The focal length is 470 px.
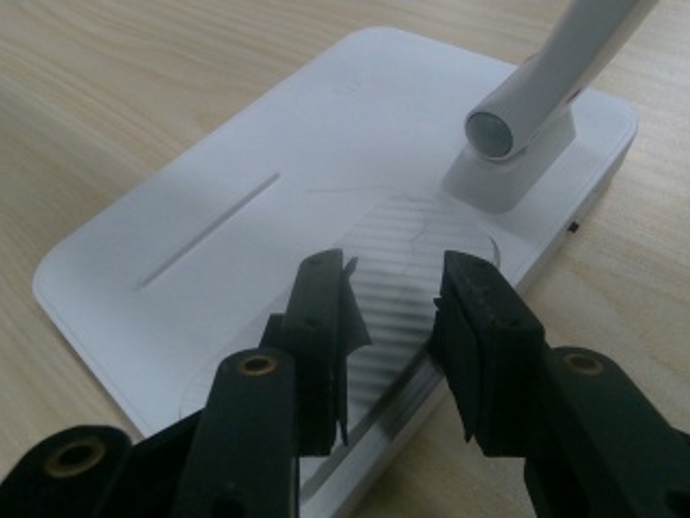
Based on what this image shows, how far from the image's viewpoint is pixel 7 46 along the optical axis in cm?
25.7

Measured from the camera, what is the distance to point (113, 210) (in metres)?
0.159

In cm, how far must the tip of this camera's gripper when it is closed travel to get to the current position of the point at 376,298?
0.6

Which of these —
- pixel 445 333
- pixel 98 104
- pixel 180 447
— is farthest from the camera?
pixel 98 104

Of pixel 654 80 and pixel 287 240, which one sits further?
pixel 654 80

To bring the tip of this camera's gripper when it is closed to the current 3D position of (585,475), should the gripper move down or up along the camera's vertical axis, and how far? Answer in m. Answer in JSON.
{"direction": "down", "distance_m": 0.018}

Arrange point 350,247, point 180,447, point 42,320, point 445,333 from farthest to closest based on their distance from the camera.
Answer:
point 42,320
point 350,247
point 445,333
point 180,447

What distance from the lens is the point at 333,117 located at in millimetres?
170

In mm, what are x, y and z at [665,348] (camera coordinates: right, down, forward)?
(85, 24, 123)

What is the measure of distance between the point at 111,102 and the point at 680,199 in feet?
0.761

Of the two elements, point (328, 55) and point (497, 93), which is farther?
point (328, 55)

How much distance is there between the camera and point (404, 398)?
10.6 cm

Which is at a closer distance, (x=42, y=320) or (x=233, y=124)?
(x=42, y=320)

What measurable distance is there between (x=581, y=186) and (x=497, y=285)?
0.071 meters

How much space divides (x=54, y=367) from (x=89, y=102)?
0.441ft

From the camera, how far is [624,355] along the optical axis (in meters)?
0.123

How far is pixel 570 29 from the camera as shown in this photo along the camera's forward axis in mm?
91

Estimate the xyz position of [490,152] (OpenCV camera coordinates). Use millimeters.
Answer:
(38, -28, 121)

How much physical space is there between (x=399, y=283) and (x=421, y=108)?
0.254 feet

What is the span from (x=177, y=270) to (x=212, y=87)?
0.111m

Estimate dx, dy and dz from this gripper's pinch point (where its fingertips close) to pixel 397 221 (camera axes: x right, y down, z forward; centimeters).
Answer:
(0.4, -1.7, 1.8)

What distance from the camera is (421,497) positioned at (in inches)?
4.31

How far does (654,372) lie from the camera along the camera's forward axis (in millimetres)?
120

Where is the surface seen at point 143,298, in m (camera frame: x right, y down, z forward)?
(-0.058, 0.011, 0.134)

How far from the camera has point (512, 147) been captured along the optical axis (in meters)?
0.116

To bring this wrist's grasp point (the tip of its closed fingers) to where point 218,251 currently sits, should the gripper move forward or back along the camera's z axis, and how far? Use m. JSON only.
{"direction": "forward", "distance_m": 0.028}

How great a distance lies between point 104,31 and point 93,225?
0.158m
